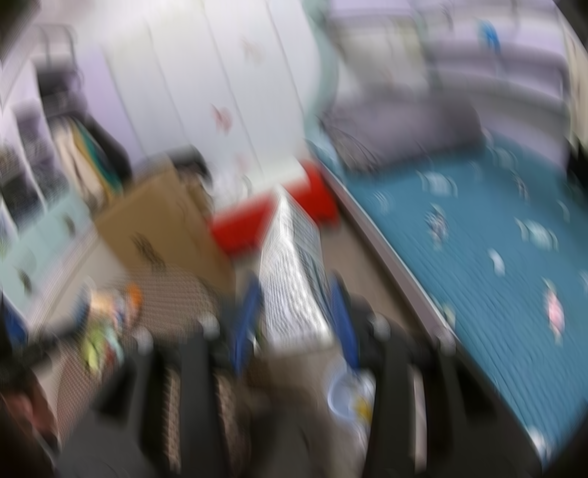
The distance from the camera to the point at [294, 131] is 147.1 cm.
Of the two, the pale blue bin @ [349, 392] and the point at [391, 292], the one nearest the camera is the pale blue bin @ [349, 392].
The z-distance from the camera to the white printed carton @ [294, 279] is 10.3 cm.
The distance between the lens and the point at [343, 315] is 8.5 cm.
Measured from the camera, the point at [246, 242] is 143.8 cm away.
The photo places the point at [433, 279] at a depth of 51.3 cm.
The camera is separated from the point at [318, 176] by 146.7 cm.
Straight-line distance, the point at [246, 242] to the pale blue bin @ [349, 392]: 106.9 cm.
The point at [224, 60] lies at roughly 111.7 cm from the camera.
